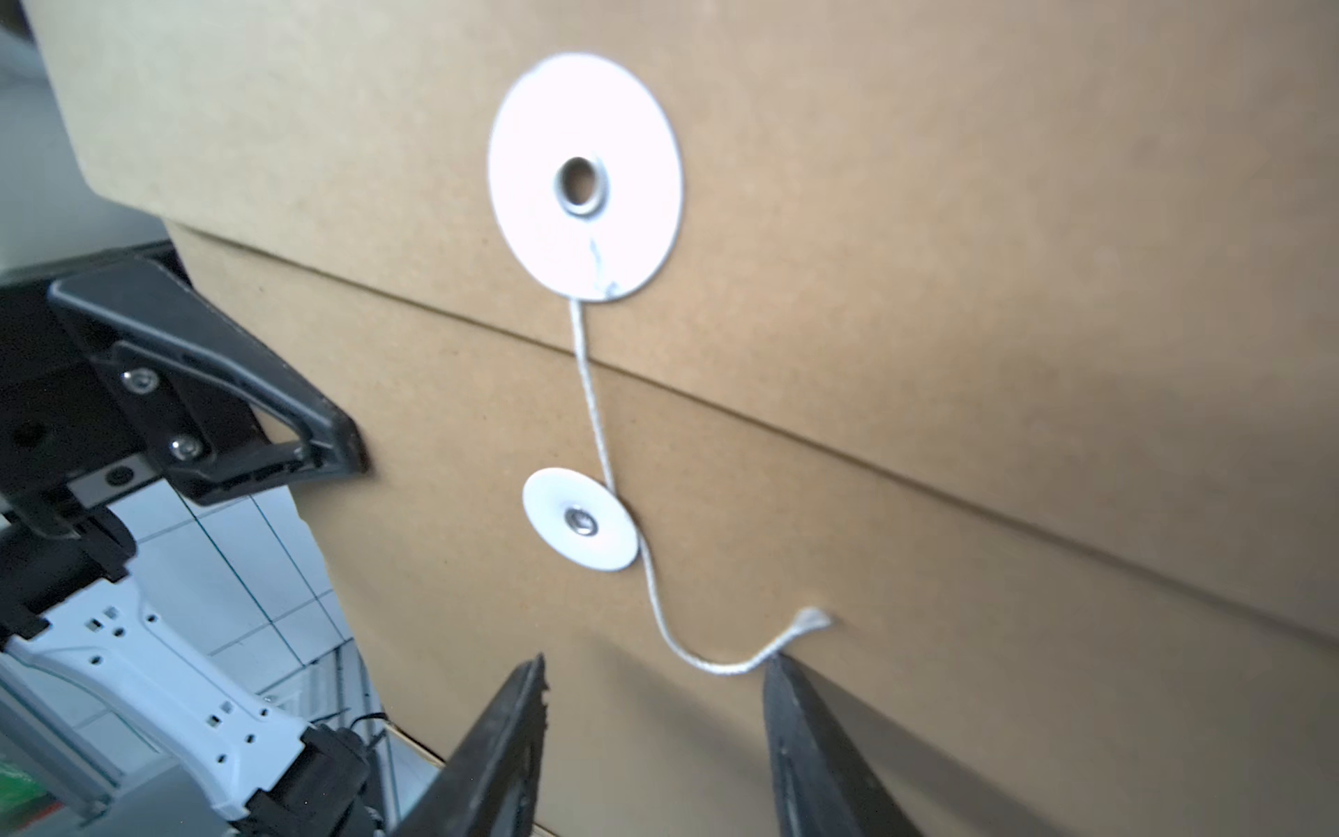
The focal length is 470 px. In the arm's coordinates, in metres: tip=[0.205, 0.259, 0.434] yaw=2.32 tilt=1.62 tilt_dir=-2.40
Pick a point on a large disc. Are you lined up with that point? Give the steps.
Large disc: at (584, 178)
Going straight down, the gripper lands at: (655, 686)
Gap right in the image ≈ 0.004 m
Gap up in the image ≈ 0.002 m
Image right, in the arm's axes = (cos(yaw), sin(yaw)) = (cos(2.32), sin(2.32)) = (-0.681, 0.732)
Image up, in the arm's axes = (-sin(yaw), cos(yaw)) = (-0.732, -0.681)
Move = gap right * image right + gap up * image up = 0.004 * (-0.681, 0.732) + 0.002 * (-0.732, -0.681) = (-0.004, 0.002) m
Target = tip + move = (0.205, 0.259) + (-0.004, 0.002) = (0.201, 0.261) m
Distance to move = sqrt((-0.004)^2 + 0.002^2) = 0.004 m
Lined up (within 0.02 m)? 0.004 < 0.02, so yes
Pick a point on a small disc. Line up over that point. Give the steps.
Small disc: at (581, 530)
Going straight down, the gripper lands at: (655, 686)
Gap right in the image ≈ -0.012 m
Gap up in the image ≈ 0.015 m
Image right, in the arm's axes = (cos(yaw), sin(yaw)) = (cos(2.32), sin(2.32)) = (-0.681, 0.732)
Image up, in the arm's axes = (-sin(yaw), cos(yaw)) = (-0.732, -0.681)
Move = gap right * image right + gap up * image up = -0.012 * (-0.681, 0.732) + 0.015 * (-0.732, -0.681) = (-0.003, -0.019) m
Target = tip + move = (0.205, 0.259) + (-0.003, -0.019) = (0.202, 0.240) m
Distance to move = sqrt((-0.003)^2 + (-0.019)^2) = 0.019 m
Lined up before moving (within 0.02 m)? 0.019 < 0.02, so yes
